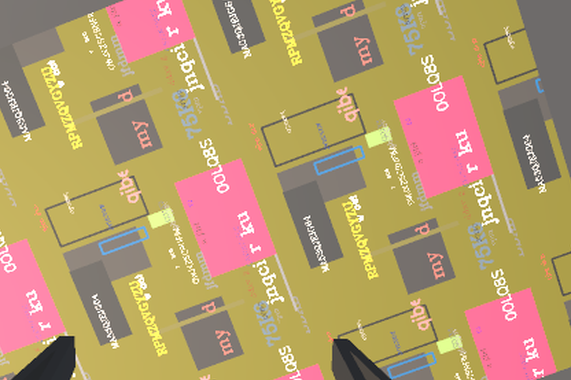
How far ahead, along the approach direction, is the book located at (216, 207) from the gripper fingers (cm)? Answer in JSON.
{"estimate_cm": 7.3}
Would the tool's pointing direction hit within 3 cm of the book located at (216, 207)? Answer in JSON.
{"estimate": true}
